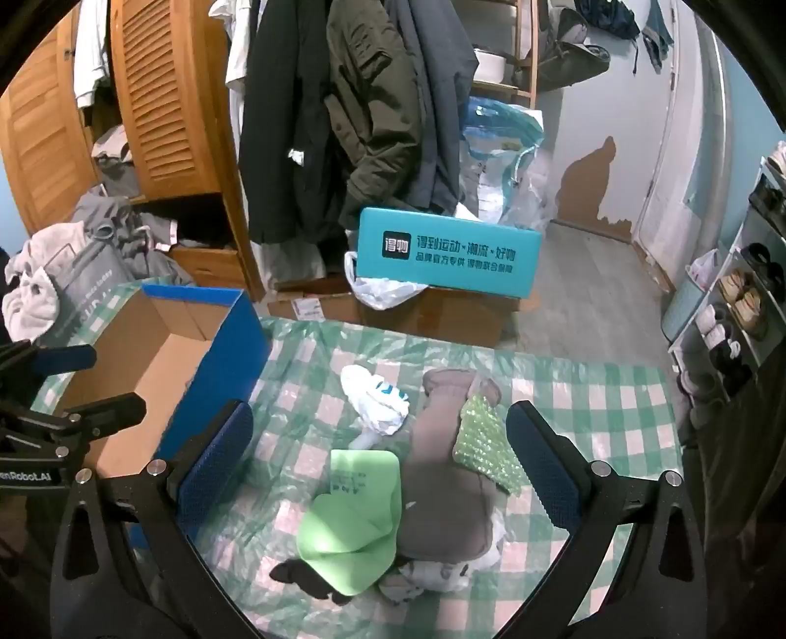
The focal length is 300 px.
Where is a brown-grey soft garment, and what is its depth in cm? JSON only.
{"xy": [447, 472], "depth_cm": 26.2}
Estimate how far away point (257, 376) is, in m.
0.372
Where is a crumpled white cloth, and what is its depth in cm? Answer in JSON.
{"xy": [376, 398], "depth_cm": 31.5}
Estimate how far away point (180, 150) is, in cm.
61.7
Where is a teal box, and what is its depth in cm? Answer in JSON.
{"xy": [447, 253], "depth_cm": 53.9}
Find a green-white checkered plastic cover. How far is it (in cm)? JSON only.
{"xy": [590, 408], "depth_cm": 32.5}
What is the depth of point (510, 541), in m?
0.235
